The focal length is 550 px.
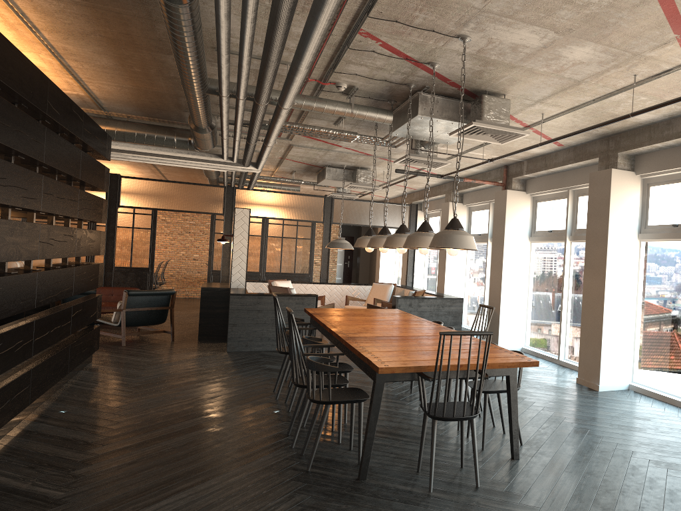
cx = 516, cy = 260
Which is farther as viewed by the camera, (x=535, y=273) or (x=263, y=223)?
(x=263, y=223)

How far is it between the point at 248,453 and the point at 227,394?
183cm

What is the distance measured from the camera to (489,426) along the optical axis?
4.96 meters

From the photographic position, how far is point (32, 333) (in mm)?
4367

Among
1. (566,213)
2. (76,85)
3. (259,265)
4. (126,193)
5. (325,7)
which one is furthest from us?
(259,265)

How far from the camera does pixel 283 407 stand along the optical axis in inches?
205

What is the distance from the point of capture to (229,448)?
407 cm

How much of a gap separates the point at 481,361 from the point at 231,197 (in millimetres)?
9759

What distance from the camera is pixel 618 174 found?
666 centimetres

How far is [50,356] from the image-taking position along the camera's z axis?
16.1 feet

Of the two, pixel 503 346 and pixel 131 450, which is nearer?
pixel 131 450

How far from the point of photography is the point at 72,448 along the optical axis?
3.92 metres

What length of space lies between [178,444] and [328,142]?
512 cm

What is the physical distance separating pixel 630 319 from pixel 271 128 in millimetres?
4584

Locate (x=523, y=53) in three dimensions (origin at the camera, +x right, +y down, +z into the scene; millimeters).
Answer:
(50, -1604, 4279)

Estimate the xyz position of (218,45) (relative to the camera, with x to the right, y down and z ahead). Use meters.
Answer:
(-1.85, -1.34, 3.44)

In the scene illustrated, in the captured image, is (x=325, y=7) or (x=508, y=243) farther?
(x=508, y=243)

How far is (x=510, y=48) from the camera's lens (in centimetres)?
418

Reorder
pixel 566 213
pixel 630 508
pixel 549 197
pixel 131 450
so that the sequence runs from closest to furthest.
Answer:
pixel 630 508 < pixel 131 450 < pixel 566 213 < pixel 549 197

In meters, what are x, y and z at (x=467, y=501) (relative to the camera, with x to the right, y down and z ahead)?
(-0.29, 1.48, 3.41)

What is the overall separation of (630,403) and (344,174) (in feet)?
23.5

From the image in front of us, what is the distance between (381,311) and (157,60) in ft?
11.3

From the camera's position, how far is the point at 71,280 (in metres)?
5.40
